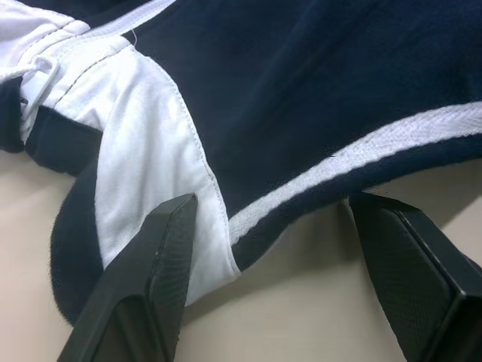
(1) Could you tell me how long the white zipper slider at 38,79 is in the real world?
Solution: 2.3 centimetres
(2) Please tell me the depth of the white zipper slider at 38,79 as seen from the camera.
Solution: 11.7 centimetres
